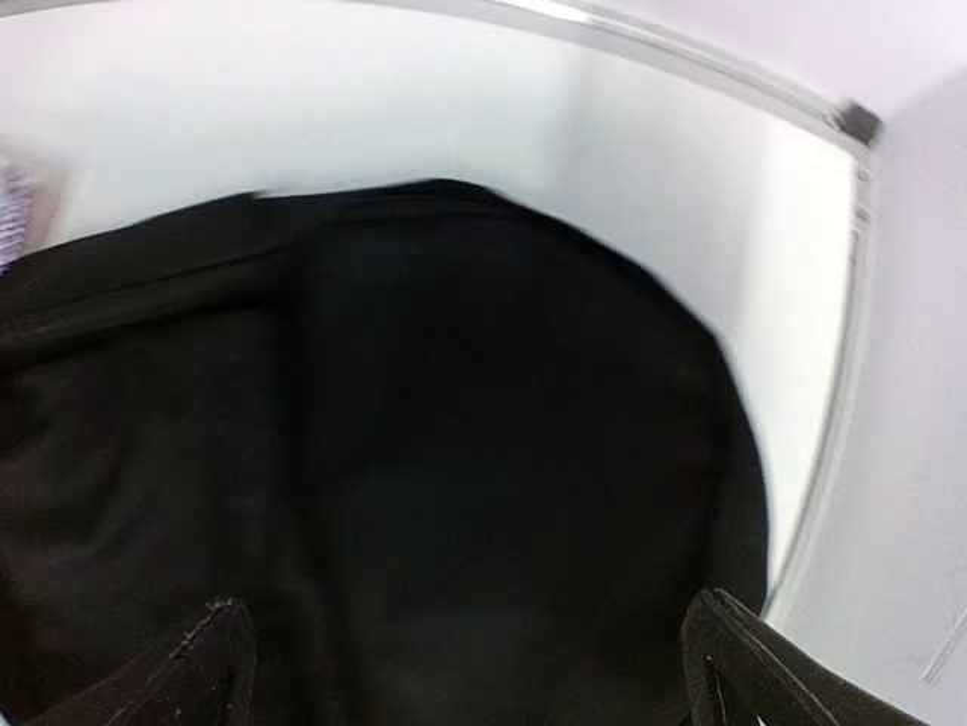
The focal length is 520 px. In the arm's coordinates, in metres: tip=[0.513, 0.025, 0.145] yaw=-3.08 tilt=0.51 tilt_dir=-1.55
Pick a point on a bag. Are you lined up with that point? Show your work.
Bag: pixel (455, 454)
Going straight down, the gripper lands at: (470, 494)
Error right in the image ≈ -0.007 m
Error up in the image ≈ 0.017 m
Image right, in the arm's axes = (cos(yaw), sin(yaw)) = (cos(-3.08), sin(-3.08)) = (-0.998, -0.062)
Image up, in the arm's axes = (-sin(yaw), cos(yaw)) = (0.062, -0.998)
Move = error right × image right + error up × image up = -0.007 × (-0.998, -0.062) + 0.017 × (0.062, -0.998) = (0.008, -0.017) m
New position = tip + move = (0.513, 0.025) + (0.008, -0.017) = (0.521, 0.008) m
Length of the move = √(0.008² + (-0.017)²) = 0.019 m
Lined up (within 0.02 m)? 0.019 < 0.02, so yes
